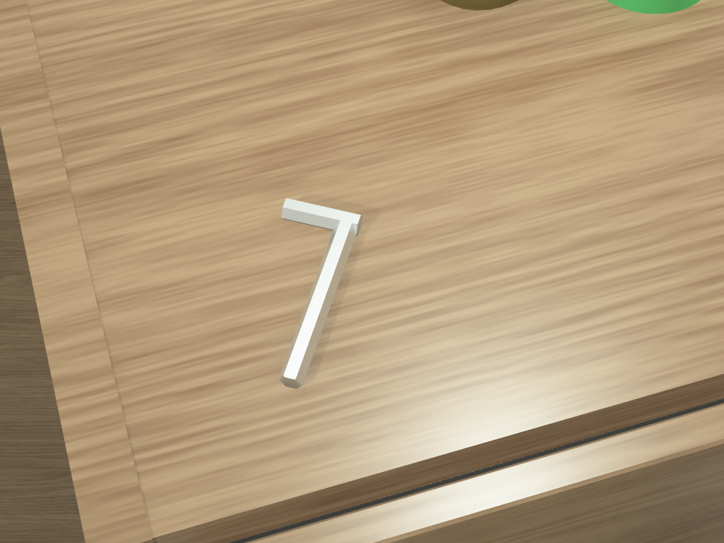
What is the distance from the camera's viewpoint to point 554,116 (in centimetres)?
42.6

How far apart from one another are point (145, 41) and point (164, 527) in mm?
174

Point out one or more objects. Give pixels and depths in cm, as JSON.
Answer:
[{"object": "hex key", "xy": [321, 284], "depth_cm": 38.4}]

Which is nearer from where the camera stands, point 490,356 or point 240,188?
point 490,356

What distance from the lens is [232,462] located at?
360 mm

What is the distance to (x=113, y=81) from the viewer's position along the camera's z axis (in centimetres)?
43.7

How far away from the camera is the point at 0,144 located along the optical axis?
1.878 meters

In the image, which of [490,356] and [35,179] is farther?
[35,179]

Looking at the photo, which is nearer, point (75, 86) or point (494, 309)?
point (494, 309)

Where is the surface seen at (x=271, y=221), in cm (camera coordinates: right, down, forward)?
(-2.7, -1.5, 40.5)

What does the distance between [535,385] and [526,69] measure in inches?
4.64

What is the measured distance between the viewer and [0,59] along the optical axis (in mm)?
442

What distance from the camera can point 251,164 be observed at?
417mm

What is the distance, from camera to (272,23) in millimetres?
451

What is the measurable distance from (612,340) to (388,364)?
0.064 m

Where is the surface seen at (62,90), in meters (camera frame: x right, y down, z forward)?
(-0.097, -0.059, 0.435)

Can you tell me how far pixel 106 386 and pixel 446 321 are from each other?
98 mm

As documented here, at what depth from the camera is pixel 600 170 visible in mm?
414
